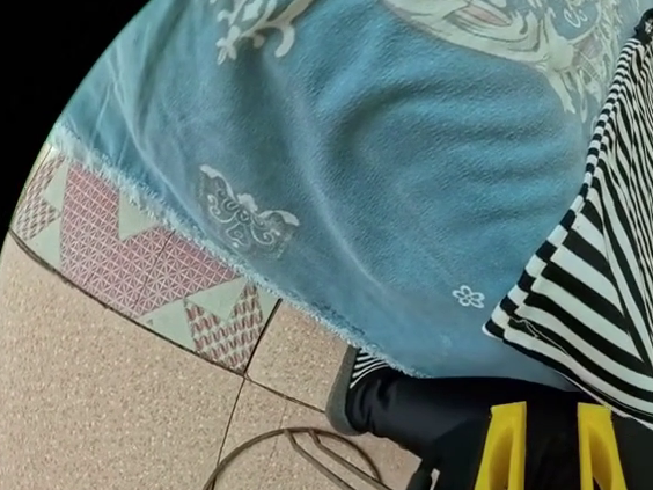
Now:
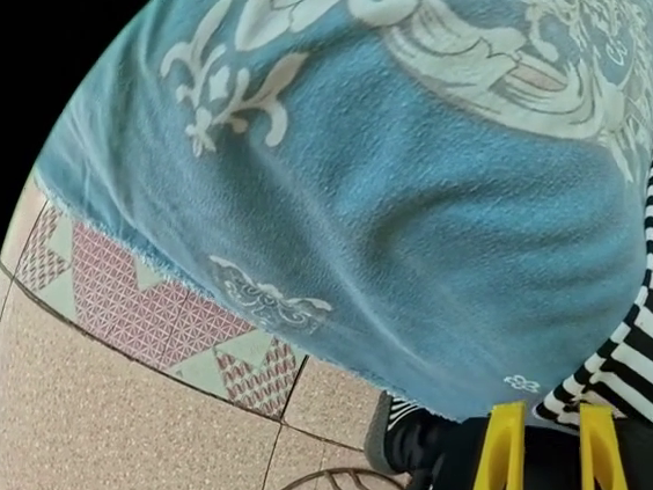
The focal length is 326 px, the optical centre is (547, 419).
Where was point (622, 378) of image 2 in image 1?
[559, 280]
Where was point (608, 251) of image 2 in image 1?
[541, 153]
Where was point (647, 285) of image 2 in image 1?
[584, 196]
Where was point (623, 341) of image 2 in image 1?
[562, 244]
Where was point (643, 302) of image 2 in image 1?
[579, 210]
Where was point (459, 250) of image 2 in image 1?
[410, 144]
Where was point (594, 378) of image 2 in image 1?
[537, 285]
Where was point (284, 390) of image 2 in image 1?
[249, 345]
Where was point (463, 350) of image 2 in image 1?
[413, 259]
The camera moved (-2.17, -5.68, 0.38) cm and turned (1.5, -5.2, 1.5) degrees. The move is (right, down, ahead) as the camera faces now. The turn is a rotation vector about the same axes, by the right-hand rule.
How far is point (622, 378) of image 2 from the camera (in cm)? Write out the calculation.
Match in image 1: (559, 280)
Lens distortion: too large to triangulate
Depth ≈ 18.9 cm
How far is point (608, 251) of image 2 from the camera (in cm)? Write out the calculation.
Match in image 1: (541, 153)
Lens distortion: too large to triangulate
Depth ≈ 13.4 cm
